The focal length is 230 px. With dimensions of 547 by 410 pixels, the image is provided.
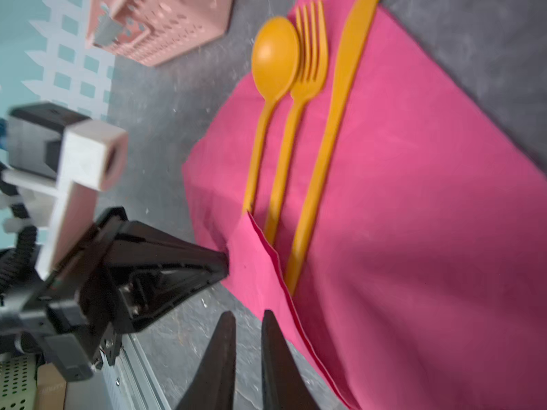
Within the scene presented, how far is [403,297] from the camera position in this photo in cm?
10.6

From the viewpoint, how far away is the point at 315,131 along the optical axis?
0.451 ft

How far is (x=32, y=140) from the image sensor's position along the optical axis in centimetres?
9.9

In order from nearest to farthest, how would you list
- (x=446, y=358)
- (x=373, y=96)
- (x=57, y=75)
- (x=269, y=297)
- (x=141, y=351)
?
(x=446, y=358)
(x=373, y=96)
(x=269, y=297)
(x=141, y=351)
(x=57, y=75)

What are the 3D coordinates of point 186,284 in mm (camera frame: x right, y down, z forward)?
(-67, 57, 170)

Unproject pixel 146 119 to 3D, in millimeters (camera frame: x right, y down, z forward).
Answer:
(-193, -122, 326)

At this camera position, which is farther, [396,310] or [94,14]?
[94,14]

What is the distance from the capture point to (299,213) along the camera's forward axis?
0.14 m

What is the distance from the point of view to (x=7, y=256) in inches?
5.43

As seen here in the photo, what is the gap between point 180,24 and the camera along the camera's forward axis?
0.19 meters

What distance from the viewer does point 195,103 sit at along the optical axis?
235mm

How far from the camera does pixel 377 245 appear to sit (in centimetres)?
11.3

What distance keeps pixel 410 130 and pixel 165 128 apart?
26.9cm

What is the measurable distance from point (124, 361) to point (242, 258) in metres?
0.30

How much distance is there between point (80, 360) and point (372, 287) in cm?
16.4

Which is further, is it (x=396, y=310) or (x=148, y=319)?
(x=148, y=319)

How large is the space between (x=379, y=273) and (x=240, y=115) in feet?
0.46

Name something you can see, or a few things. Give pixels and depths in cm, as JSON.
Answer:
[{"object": "orange spoon", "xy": [275, 53], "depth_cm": 14.0}]
